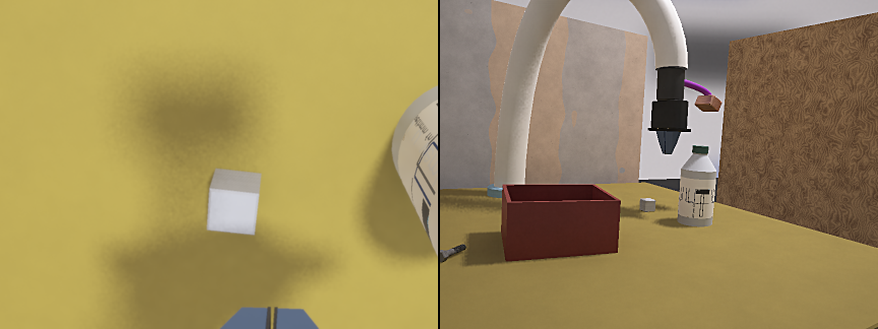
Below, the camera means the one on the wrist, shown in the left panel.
### Please say distance from gripper finger tip until the block.
about 100 millimeters

